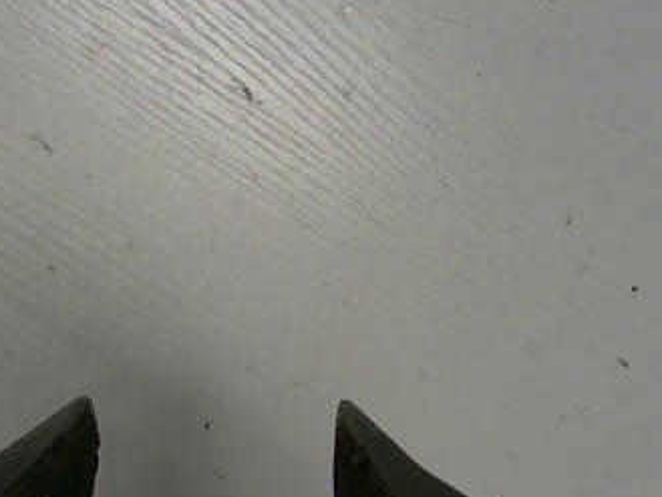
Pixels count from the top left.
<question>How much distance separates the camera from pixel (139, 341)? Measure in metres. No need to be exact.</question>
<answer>0.24</answer>
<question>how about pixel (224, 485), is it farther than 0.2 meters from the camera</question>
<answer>yes</answer>
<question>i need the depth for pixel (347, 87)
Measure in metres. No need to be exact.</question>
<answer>0.24</answer>
